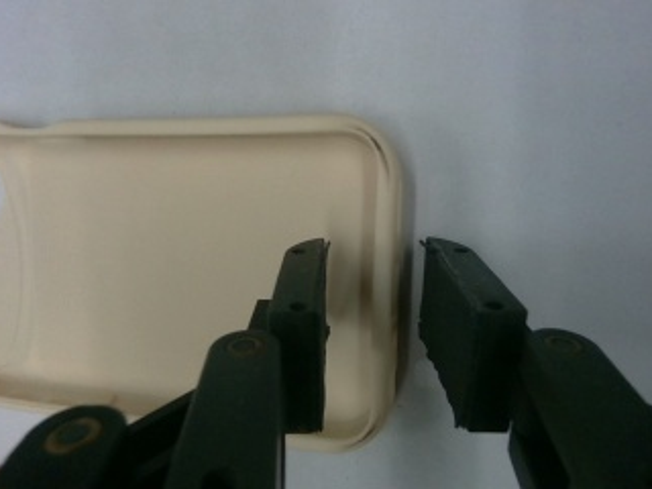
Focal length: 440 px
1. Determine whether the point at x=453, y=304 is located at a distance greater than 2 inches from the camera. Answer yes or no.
Yes.
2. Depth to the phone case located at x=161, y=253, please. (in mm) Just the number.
128
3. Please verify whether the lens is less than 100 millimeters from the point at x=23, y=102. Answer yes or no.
No.
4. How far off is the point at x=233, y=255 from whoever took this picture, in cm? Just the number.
12
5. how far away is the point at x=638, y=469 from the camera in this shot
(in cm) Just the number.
5
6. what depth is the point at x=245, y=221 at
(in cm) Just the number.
12
